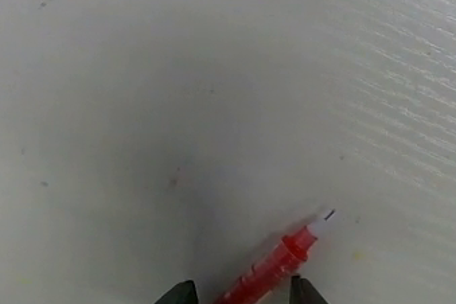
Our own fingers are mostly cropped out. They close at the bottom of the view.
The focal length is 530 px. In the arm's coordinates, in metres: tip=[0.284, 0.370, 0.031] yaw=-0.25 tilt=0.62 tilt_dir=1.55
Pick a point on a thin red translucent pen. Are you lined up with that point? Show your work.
Thin red translucent pen: at (287, 258)
Where the gripper would land if it went straight down: (242, 291)
Gap right in the picture ≈ 0.013 m
Gap up in the picture ≈ 0.010 m
Picture right, in the arm's axes = (cos(yaw), sin(yaw)) = (cos(-0.25), sin(-0.25)) = (0.969, -0.247)
Picture up, in the arm's axes = (-sin(yaw), cos(yaw)) = (0.247, 0.969)
Move = gap right · picture right + gap up · picture up = 0.013 · (0.969, -0.247) + 0.010 · (0.247, 0.969) = (0.015, 0.006) m
Goal = tip + move = (0.284, 0.370) + (0.015, 0.006) = (0.299, 0.376) m
Length of the move = √(0.015² + 0.006²) = 0.016 m
Lined up (within 0.02 m)? 0.016 < 0.02, so yes
